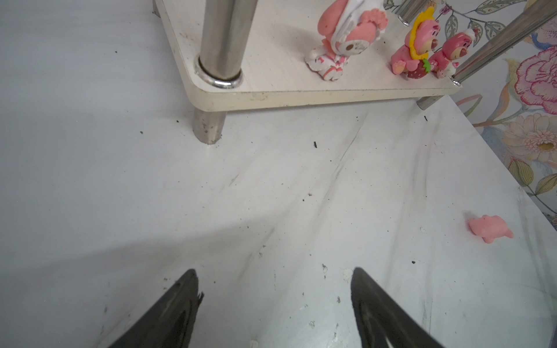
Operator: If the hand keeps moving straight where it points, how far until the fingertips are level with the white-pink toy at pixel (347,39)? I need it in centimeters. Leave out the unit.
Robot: 10
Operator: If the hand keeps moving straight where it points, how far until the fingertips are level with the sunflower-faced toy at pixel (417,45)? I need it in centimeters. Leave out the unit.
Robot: 20
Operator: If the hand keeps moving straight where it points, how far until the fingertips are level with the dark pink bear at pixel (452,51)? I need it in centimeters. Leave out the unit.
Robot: 28
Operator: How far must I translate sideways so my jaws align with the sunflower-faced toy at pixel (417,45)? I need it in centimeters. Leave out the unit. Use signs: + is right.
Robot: +17
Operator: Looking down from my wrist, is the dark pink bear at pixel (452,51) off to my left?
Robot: No
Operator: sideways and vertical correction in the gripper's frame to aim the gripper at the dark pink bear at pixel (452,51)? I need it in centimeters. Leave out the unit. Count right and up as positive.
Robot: (+28, +10)
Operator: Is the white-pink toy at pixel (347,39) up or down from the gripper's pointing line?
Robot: up
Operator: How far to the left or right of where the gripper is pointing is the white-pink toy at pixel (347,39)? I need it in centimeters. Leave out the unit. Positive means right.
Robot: +5
